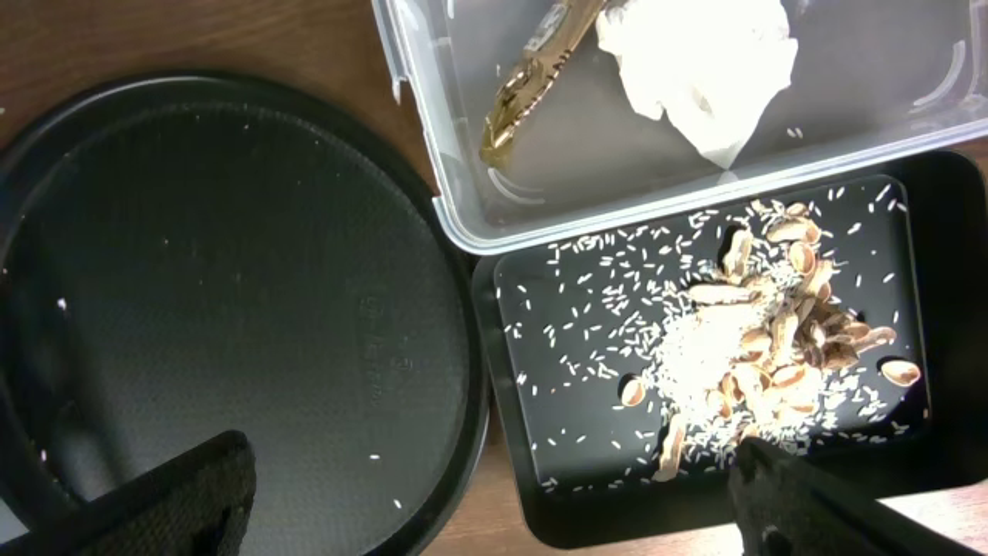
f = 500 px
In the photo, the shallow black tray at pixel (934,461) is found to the right of the gripper.
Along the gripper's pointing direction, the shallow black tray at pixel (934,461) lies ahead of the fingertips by 15.8 centimetres.
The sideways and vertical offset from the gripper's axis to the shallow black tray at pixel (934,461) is 26.9 centimetres to the right and 15.6 centimetres down.
